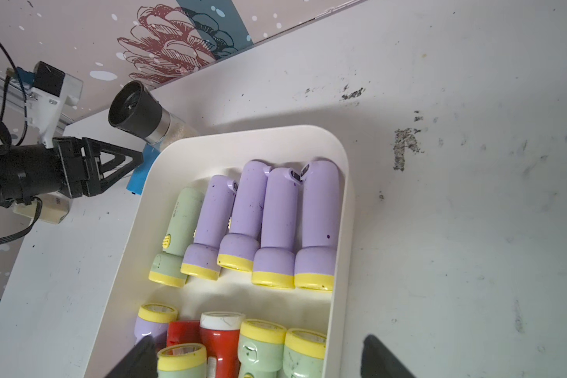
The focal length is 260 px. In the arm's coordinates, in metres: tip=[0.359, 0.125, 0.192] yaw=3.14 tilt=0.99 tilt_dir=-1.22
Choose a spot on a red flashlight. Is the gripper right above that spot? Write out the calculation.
Red flashlight: at (218, 324)
Where the gripper would land: (331, 342)
Offset right in the image: about -0.116 m
Offset up in the image: about 0.012 m
Image right, in the arm's axes = (cos(yaw), sin(yaw)) = (cos(3.14), sin(3.14)) = (-1.000, 0.002)
Image up, in the arm's axes = (-sin(yaw), cos(yaw)) = (-0.002, -1.000)
Move = offset right * image right + offset up * image up = -0.116 * (-1.000, 0.002) + 0.012 * (-0.002, -1.000) = (0.116, -0.012) m
New position = tip + move = (0.359, 0.125) + (0.116, -0.012) = (0.475, 0.113) m
Length of the move = sqrt(0.116^2 + (-0.012)^2) = 0.117 m
Lined up (within 0.02 m)? 0.117 >= 0.02, so no
